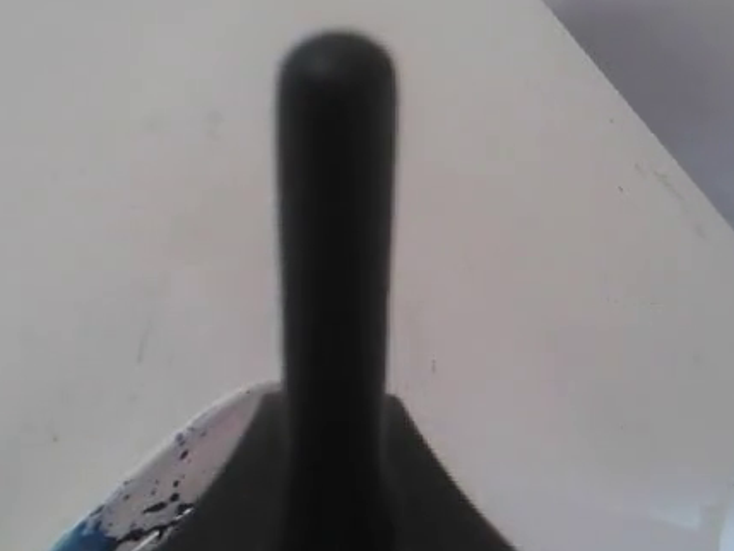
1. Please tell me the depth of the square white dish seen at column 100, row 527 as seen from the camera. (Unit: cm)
In this image, the depth of the square white dish seen at column 100, row 527 is roughly 24.5 cm.
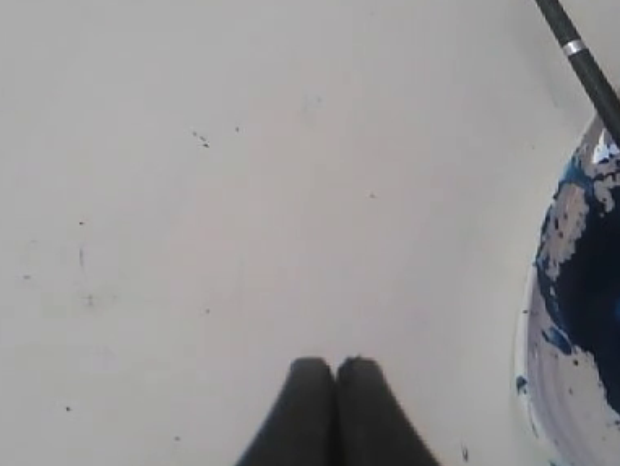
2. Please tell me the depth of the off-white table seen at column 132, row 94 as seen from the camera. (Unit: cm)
In this image, the depth of the off-white table seen at column 132, row 94 is roughly 30.6 cm.
